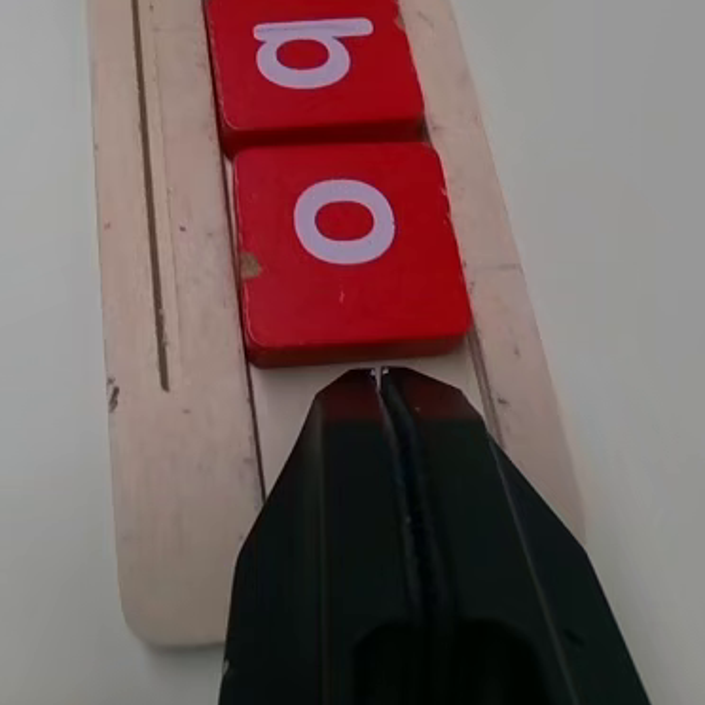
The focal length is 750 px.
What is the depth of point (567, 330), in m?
0.12
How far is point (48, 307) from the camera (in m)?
0.11
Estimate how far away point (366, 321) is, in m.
0.10
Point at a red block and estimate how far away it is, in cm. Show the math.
Pixel: (349, 266)
Opposite edges: (240, 259), (455, 244)
Size in pixels = √((455 - 240)² + (259 - 244)²) = 216 px
Real size ≈ 2.9 cm
Depth = focal length · real size / size in pixels = 750 · 2.9 / 216 = 10.1 cm
